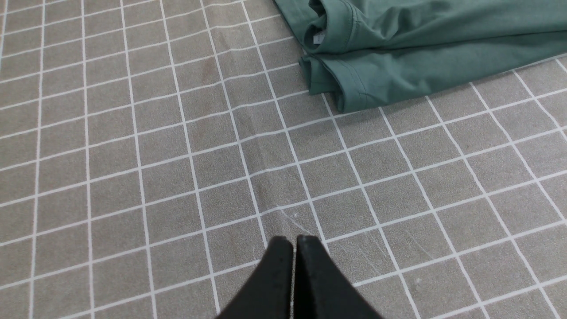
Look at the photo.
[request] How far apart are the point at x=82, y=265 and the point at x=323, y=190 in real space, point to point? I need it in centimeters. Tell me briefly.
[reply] Taking depth into account, the point at x=82, y=265 and the point at x=323, y=190 are 21.0 centimeters apart.
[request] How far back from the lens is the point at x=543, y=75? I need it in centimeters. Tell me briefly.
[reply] Measured from the camera, the point at x=543, y=75 is 41.4 centimeters away.
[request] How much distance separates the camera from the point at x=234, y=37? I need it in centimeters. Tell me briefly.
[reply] The depth of the point at x=234, y=37 is 44.8 centimeters.
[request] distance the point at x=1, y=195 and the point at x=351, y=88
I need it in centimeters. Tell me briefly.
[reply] The distance separating the point at x=1, y=195 and the point at x=351, y=88 is roughly 33.1 centimeters.
